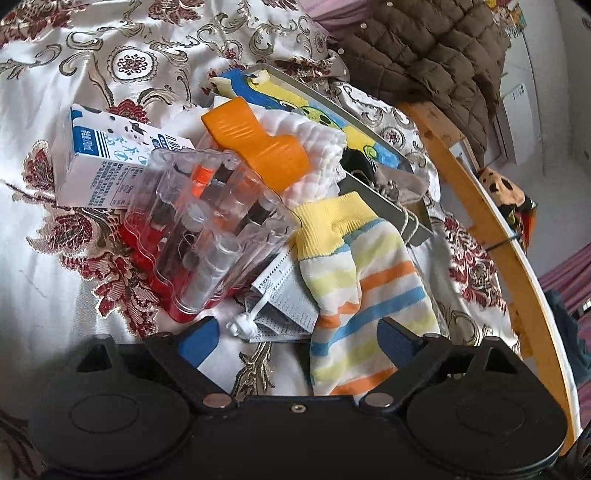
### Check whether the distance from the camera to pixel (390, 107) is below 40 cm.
No.

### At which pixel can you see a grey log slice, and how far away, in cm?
I don't see any grey log slice in this image.

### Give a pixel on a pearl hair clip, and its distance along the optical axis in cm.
This image doesn't seem to have a pearl hair clip in it.

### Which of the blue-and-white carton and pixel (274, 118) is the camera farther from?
Pixel (274, 118) is the more distant one.

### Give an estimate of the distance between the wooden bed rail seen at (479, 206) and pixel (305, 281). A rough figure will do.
My estimate is 54 cm.

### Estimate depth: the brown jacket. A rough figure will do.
The camera is 62 cm from the brown jacket.

